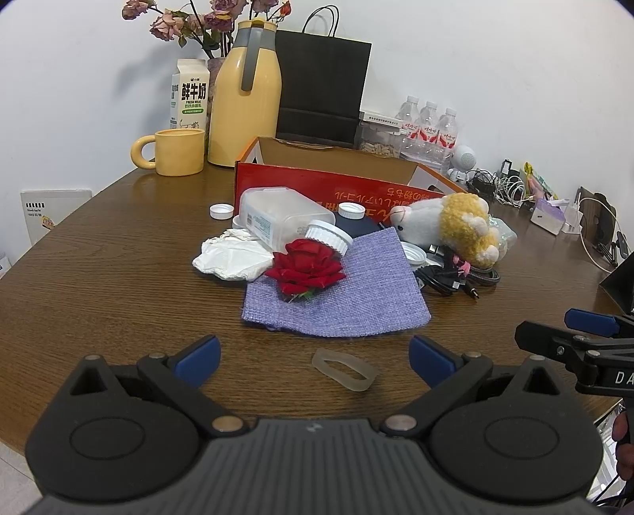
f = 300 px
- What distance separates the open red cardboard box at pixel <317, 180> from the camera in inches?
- I'd say 12.8 in.
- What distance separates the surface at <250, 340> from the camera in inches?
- I'd say 7.5 in.
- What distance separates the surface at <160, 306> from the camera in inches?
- I'd say 7.9 in.
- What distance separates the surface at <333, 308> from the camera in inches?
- I'd say 8.6 in.
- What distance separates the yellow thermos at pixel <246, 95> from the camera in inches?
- I'd say 18.4 in.
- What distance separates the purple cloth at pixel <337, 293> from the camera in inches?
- I'd say 8.9 in.
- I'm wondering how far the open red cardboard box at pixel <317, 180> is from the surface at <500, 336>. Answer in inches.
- It comes to 10.0 in.
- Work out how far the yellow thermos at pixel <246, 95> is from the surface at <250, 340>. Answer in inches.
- That's roughly 18.1 in.
